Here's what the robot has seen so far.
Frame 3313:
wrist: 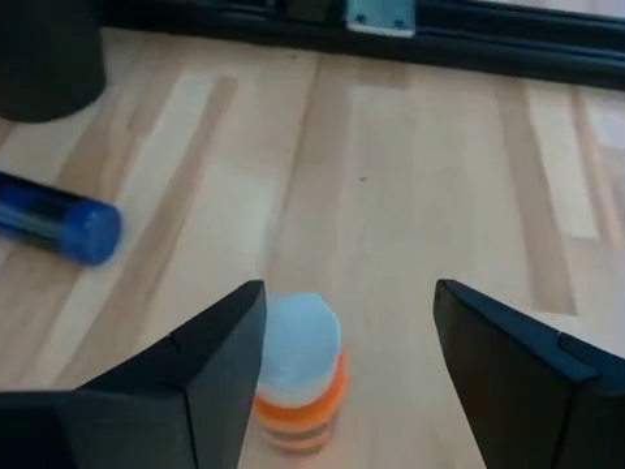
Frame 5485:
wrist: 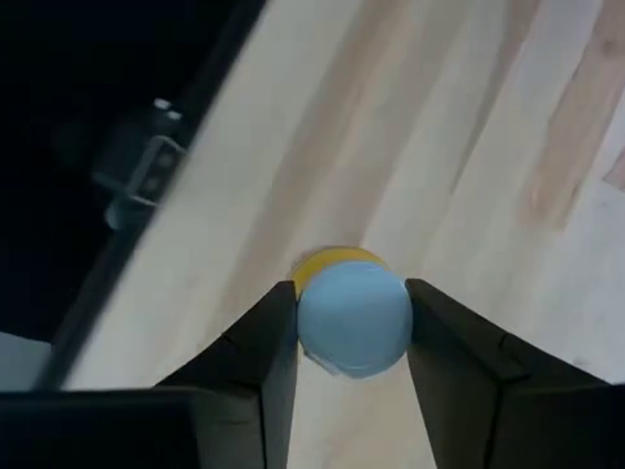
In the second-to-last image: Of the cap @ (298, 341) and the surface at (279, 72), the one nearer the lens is the cap @ (298, 341).
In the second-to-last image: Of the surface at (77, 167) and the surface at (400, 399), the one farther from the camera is the surface at (77, 167).
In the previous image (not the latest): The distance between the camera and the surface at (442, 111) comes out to 12.1in.
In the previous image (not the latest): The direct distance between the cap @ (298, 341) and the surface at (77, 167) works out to 8.8in.
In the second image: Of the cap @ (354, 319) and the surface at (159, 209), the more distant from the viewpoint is the surface at (159, 209).
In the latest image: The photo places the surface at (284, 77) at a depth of 12.3in.
